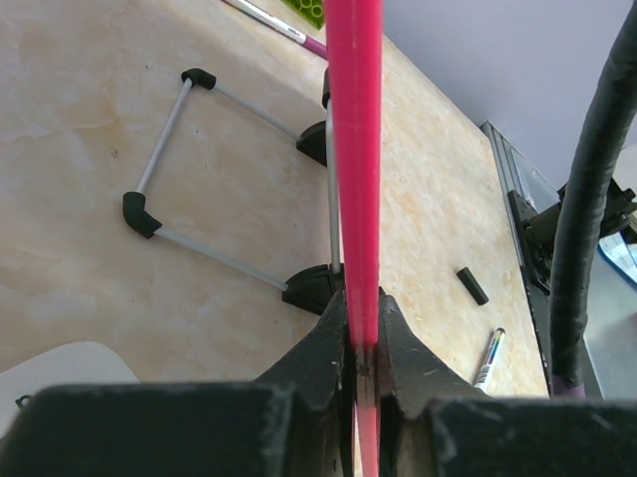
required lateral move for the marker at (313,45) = left
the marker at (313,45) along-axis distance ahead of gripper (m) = 0.404
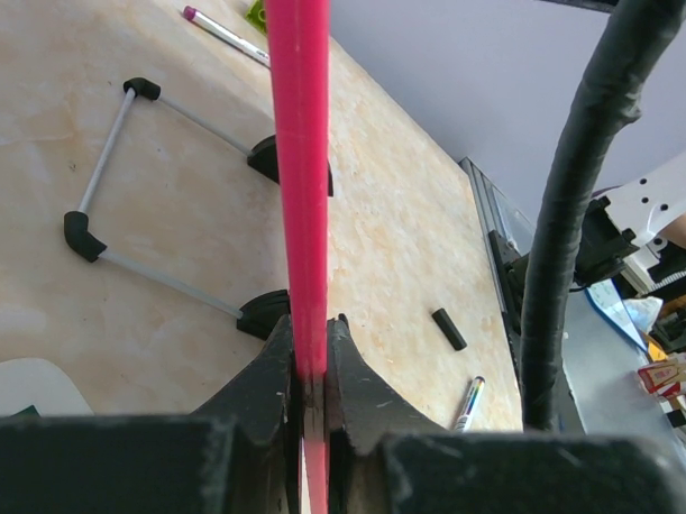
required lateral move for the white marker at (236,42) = left
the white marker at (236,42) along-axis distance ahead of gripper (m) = 0.385
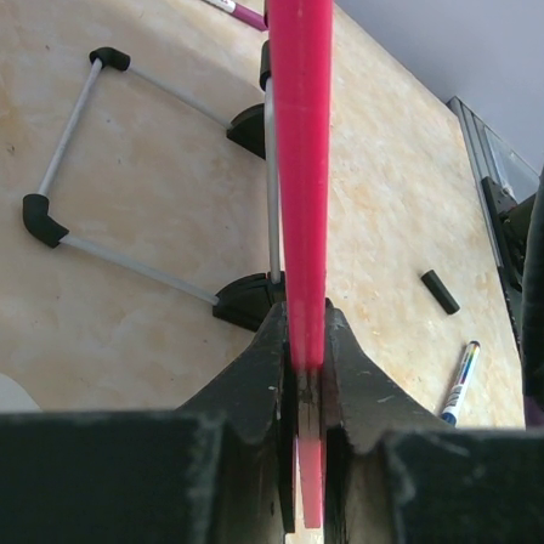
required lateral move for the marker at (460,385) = right
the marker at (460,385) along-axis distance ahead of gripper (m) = 0.094
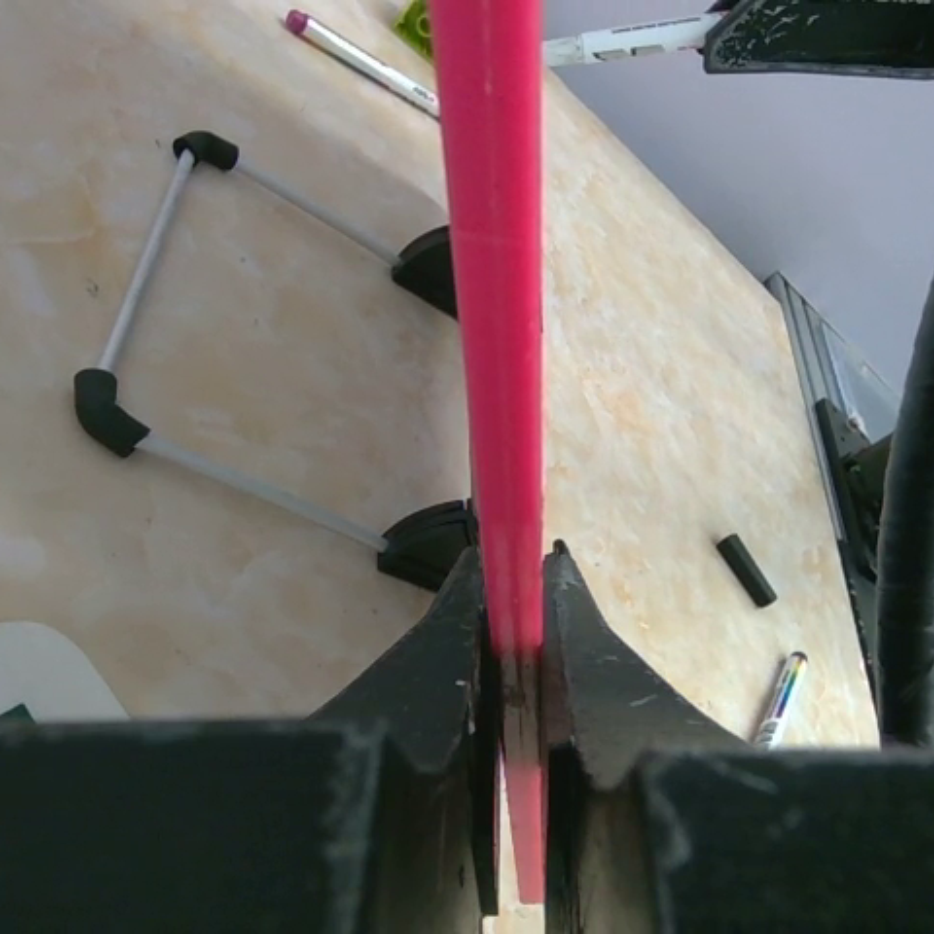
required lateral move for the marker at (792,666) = right
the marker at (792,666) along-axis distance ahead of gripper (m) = 0.115
